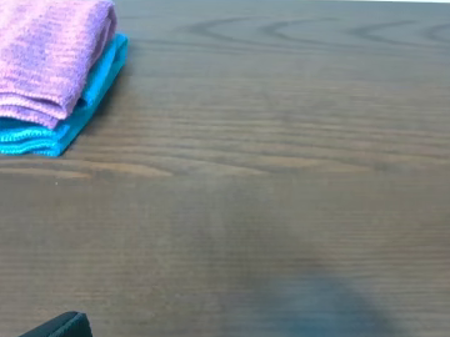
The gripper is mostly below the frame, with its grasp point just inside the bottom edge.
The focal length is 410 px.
Q: How far apart are the fingertips and the cloth @ <6, 135>?
(a) 15.6 cm (b) 7.8 cm (c) 31.2 cm
A: (c)
